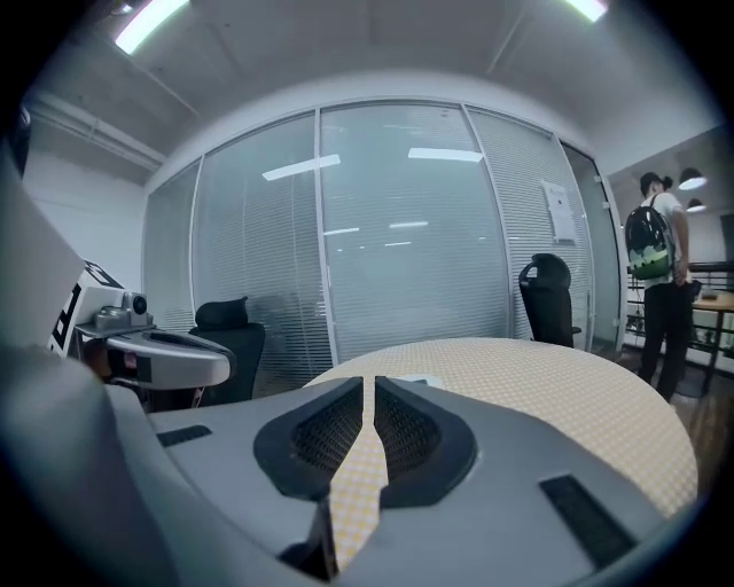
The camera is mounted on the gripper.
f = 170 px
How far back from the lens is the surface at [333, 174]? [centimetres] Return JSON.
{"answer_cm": 89.3}
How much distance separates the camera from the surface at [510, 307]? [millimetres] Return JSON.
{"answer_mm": 876}
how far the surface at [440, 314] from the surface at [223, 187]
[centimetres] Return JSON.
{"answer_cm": 171.1}
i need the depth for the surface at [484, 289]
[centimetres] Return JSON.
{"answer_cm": 88.1}
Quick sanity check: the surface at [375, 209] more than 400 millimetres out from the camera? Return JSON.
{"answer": true}
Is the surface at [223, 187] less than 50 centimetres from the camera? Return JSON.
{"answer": false}
